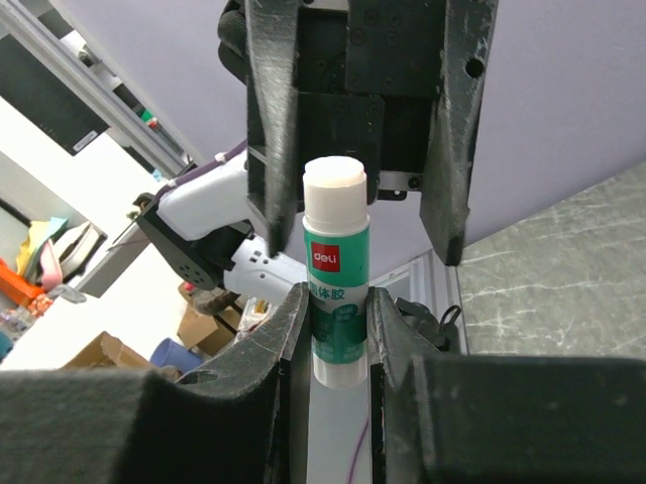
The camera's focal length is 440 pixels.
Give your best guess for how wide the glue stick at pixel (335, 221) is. around 1.8 centimeters
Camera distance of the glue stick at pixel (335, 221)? around 11.9 centimeters
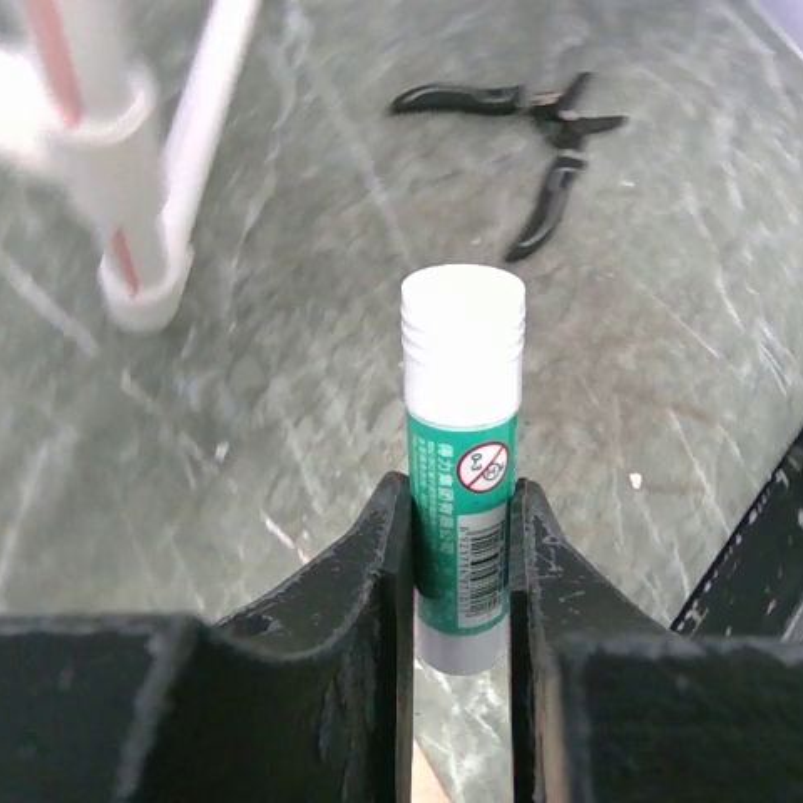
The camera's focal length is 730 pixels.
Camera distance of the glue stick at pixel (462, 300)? around 11.0 centimeters
